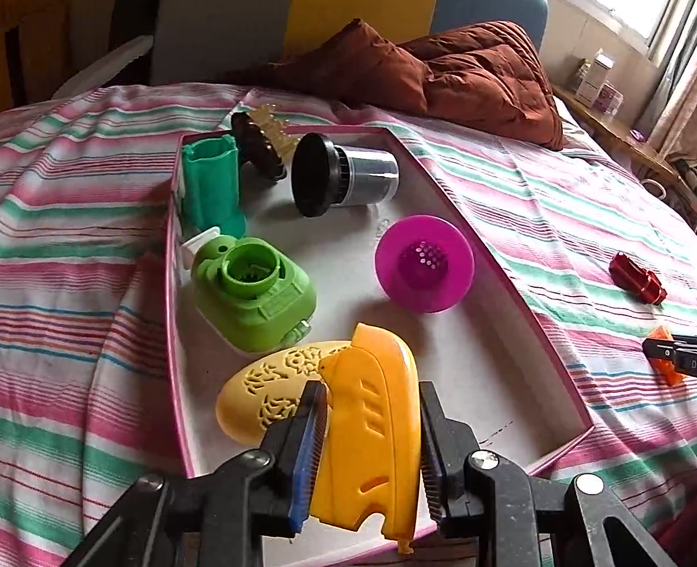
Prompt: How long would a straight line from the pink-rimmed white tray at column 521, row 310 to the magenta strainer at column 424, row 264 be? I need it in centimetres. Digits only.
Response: 6.6

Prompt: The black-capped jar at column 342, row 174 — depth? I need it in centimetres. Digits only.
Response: 22.5

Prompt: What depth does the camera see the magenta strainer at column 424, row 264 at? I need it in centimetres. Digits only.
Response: 20.3

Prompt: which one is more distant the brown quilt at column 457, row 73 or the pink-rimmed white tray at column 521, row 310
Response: brown quilt

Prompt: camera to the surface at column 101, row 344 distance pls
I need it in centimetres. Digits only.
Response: 16.2

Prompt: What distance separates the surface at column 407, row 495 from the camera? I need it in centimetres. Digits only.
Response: 8.2

